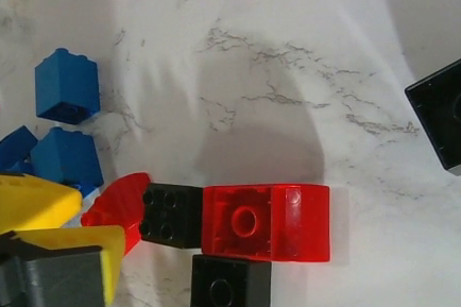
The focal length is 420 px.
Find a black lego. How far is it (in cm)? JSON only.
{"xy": [172, 215], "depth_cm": 21.1}
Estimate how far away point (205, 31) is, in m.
0.237
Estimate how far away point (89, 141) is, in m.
0.290
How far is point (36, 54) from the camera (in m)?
0.363
